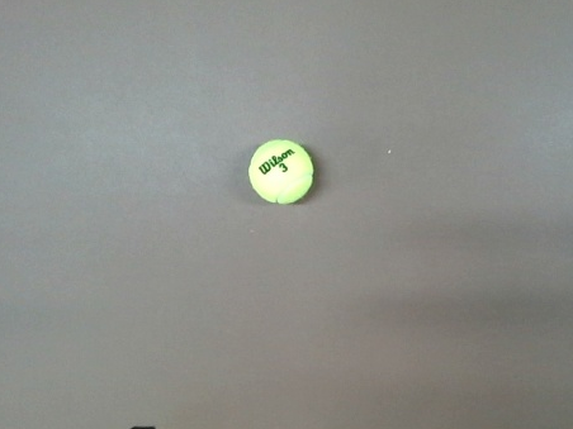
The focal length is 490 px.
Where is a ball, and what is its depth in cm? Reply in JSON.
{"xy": [280, 172], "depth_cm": 51.0}
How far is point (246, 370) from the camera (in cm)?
61.8
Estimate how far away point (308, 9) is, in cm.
53.6
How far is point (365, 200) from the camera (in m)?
0.575
